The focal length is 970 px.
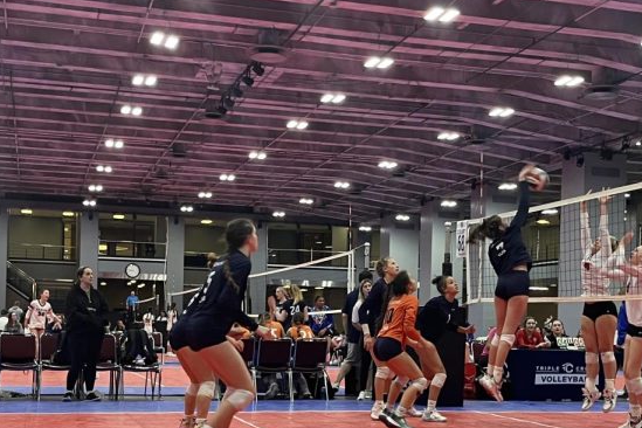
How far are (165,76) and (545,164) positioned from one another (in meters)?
13.3

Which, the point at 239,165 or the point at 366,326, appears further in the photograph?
the point at 239,165

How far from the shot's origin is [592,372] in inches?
483

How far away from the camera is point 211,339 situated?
22.7ft

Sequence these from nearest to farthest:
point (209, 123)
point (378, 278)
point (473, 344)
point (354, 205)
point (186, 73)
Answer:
point (378, 278) → point (473, 344) → point (186, 73) → point (209, 123) → point (354, 205)

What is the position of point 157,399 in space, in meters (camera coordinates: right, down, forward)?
(-2.39, 2.72, 14.13)

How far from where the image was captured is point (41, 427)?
10.0 metres

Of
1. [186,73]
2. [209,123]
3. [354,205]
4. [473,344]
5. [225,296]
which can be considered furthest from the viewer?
[354,205]

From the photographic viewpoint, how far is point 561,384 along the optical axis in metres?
15.9

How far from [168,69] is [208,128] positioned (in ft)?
19.1

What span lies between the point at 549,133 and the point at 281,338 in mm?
14698

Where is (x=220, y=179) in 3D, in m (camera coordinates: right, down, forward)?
(-3.76, -1.26, 36.93)

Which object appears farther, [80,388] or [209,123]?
[209,123]

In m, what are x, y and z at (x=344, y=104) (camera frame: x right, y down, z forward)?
(0.61, -2.75, 24.96)

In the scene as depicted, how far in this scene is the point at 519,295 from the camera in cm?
949

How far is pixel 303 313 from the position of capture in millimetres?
19680

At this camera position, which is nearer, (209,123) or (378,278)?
(378,278)

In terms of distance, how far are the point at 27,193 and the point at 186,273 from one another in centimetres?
916

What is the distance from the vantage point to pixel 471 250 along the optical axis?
86.9 feet

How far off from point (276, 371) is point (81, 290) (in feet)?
10.1

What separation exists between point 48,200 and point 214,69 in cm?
2336

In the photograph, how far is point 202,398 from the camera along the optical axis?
750 centimetres

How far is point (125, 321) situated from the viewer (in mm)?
18235
